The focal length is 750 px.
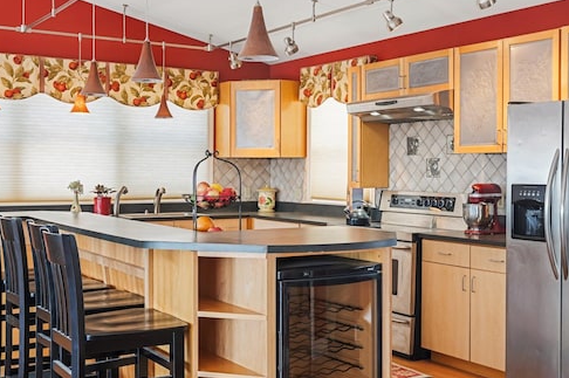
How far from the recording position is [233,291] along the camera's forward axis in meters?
3.29

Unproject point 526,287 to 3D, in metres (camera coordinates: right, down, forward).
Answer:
(1.39, 0.57, 4.33)

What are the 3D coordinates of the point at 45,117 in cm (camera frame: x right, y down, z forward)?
(-222, -66, 690)

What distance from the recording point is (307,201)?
7.47 m

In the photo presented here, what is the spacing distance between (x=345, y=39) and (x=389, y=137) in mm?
978

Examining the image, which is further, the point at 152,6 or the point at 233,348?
the point at 152,6

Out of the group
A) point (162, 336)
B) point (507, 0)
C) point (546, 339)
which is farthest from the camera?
point (507, 0)

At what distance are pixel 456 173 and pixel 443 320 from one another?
1.23m

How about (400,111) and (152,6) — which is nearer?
(400,111)

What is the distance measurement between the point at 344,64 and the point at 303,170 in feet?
4.16

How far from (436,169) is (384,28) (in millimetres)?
1252

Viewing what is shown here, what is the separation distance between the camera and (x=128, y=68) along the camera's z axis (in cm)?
722

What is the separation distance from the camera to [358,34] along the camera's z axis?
21.3ft

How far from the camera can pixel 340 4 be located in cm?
588

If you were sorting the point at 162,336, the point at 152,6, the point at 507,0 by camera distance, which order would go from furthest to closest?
the point at 152,6 → the point at 507,0 → the point at 162,336

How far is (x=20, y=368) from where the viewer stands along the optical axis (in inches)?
147

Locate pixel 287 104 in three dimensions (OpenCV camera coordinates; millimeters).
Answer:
(29, -835, 7388)

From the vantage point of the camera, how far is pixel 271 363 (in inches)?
121

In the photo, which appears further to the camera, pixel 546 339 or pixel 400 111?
pixel 400 111

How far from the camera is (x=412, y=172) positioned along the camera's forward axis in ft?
20.6

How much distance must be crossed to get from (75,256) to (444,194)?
3603mm

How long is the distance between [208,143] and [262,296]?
15.9 ft

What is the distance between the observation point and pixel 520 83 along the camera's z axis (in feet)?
16.2
